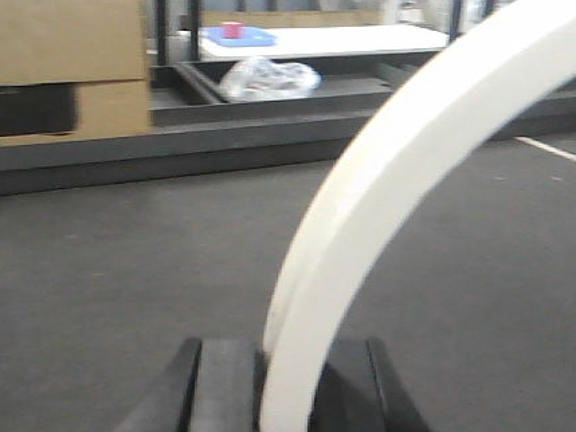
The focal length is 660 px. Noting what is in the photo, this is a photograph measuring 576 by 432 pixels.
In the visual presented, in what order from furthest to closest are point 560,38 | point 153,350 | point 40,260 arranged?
point 40,260, point 153,350, point 560,38

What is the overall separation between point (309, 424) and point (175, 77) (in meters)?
1.797

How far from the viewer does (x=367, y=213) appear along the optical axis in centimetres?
8.2

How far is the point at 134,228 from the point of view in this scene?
875 millimetres

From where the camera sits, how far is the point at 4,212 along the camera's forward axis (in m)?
0.907

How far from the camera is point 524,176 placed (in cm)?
110.3

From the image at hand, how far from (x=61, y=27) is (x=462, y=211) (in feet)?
2.048

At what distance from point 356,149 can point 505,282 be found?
2.432ft

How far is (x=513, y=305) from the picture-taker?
2.445ft

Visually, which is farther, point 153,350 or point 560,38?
point 153,350

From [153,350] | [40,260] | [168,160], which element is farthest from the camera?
[168,160]

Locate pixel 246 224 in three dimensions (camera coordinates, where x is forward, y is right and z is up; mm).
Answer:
(899, -56, -12)

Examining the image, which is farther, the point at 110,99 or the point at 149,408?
the point at 110,99

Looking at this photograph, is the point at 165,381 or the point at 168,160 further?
the point at 168,160

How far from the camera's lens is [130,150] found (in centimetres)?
96.1

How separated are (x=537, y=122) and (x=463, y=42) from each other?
4.166 ft

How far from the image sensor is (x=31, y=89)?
0.903 m

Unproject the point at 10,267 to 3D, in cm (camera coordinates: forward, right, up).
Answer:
(77.3, -32.6, -6.1)

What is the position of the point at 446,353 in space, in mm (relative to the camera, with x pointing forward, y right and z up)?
(658, 155, -134)

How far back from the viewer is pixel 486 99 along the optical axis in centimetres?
7.8

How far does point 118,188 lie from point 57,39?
23.1cm

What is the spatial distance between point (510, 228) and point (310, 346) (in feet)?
2.940

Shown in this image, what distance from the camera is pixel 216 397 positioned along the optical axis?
90 millimetres
